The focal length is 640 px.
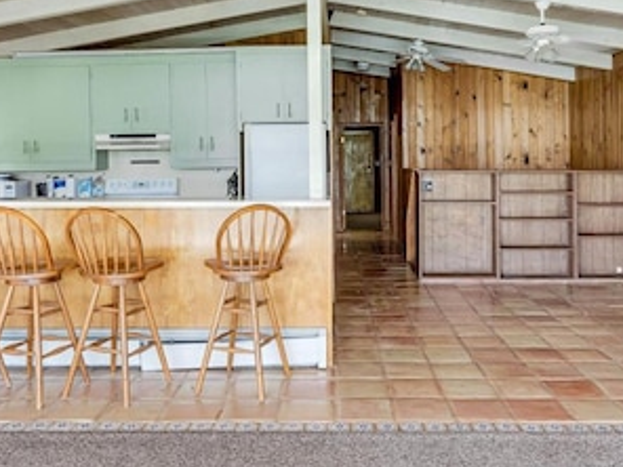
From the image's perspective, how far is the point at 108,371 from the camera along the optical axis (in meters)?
3.84

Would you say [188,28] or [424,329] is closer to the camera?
[424,329]

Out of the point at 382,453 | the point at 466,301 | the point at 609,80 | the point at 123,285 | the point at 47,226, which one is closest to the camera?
the point at 382,453

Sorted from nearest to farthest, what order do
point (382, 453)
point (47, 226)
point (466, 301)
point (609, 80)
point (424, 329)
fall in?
1. point (382, 453)
2. point (47, 226)
3. point (424, 329)
4. point (466, 301)
5. point (609, 80)

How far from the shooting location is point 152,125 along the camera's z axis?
6289 millimetres

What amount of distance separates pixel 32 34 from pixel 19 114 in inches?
31.7

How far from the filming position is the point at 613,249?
623 centimetres

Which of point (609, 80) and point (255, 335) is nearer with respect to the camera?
point (255, 335)

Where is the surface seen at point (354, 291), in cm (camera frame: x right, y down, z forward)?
(40, 52, 597)

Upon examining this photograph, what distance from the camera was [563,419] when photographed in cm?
298

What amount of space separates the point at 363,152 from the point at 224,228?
363 inches

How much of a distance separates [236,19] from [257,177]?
2120 millimetres

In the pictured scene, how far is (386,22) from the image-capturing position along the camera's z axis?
6740 mm

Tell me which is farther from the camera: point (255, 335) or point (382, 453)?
point (255, 335)

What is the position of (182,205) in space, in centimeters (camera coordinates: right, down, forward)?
(-75, -17, 373)

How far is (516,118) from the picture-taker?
27.3 ft

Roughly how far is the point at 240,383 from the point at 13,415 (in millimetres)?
1114

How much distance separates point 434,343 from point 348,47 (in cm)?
512

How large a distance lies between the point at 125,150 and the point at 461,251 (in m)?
3.50

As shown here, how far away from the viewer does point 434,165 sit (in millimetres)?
8501

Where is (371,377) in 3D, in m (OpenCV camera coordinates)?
(0.33, 0.78, 3.61)

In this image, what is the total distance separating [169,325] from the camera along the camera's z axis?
12.7ft

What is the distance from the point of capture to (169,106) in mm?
6284
